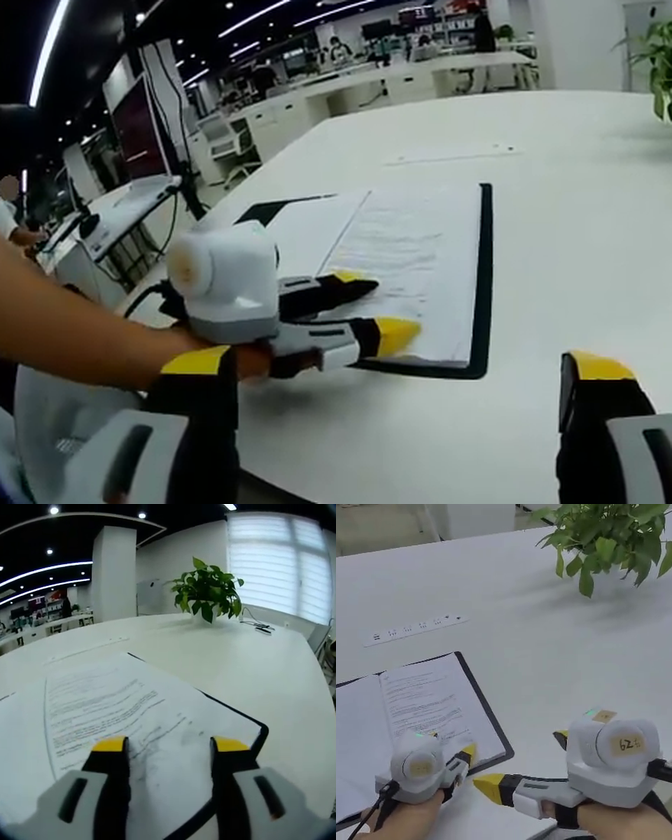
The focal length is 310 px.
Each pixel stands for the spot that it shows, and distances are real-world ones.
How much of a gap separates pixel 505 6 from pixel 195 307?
24.533 feet

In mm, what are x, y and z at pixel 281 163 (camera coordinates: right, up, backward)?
(-167, 253, -862)

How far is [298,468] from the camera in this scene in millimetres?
198

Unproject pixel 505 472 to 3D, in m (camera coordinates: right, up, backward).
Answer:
(0.103, -0.154, -0.141)

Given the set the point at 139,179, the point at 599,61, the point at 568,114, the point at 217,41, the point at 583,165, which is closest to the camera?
the point at 583,165

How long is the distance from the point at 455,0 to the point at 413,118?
20.917 feet

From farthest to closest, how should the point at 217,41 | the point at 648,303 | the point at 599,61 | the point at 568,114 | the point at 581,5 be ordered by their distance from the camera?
the point at 217,41, the point at 599,61, the point at 581,5, the point at 568,114, the point at 648,303

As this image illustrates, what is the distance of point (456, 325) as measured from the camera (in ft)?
0.797

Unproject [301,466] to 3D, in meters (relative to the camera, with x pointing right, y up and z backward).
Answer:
(-0.036, -0.171, -0.199)

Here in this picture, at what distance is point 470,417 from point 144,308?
0.536 metres

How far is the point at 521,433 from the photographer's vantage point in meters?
0.157

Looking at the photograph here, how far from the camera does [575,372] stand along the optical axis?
76 mm

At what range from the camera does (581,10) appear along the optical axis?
125.6 cm

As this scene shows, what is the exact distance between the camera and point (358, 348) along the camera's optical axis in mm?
221

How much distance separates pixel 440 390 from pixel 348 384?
79 mm

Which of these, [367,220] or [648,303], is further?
[367,220]

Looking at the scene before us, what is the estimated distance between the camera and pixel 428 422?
0.197 metres

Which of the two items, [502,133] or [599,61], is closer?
[502,133]

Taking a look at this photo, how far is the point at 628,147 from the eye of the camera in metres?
0.358

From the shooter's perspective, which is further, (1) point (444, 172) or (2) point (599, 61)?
(2) point (599, 61)

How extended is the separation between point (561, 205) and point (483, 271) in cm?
16.7

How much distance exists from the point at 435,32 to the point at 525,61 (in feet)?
9.792

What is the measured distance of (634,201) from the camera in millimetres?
262
